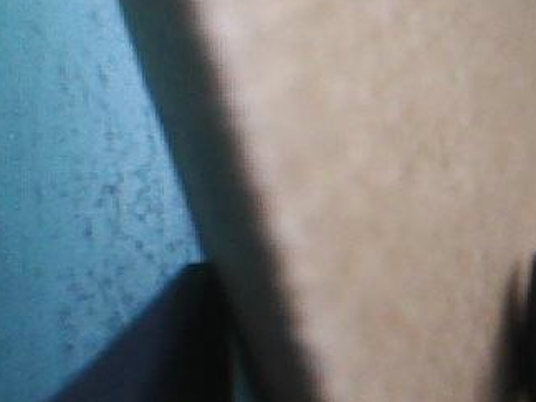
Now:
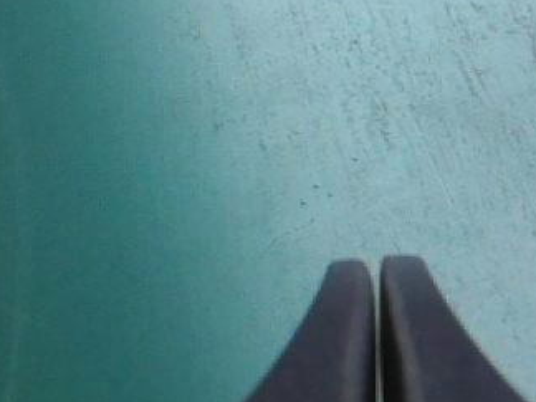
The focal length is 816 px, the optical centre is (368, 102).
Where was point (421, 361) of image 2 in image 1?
on the gripper
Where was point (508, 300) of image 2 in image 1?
out of view
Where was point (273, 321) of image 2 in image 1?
out of view
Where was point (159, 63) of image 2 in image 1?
out of view
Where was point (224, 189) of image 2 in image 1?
out of view
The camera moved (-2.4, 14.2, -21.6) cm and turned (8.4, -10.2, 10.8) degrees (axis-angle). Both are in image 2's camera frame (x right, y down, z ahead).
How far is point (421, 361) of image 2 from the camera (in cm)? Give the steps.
In image 1: it moves with the camera, so can't triangulate
Depth by eye ≈ 8.7 cm
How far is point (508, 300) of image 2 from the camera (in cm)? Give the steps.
In image 1: out of view, so can't triangulate
Depth by eye ≈ 45.3 cm
